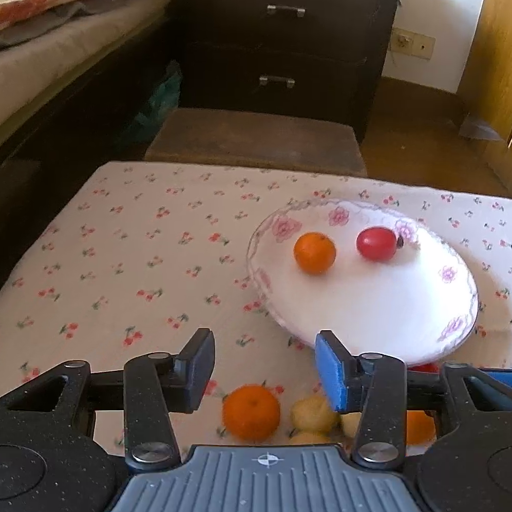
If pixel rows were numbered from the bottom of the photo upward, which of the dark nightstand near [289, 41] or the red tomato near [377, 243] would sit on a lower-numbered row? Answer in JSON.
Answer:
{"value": "the red tomato"}
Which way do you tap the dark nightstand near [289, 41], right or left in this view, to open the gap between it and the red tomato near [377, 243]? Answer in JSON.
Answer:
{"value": "left"}
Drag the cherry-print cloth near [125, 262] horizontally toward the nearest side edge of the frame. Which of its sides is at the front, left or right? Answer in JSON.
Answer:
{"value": "left"}
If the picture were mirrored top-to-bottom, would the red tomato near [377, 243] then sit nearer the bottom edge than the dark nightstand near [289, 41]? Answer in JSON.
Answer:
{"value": "no"}
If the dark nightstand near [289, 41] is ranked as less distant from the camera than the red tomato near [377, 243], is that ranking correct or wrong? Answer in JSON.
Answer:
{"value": "wrong"}
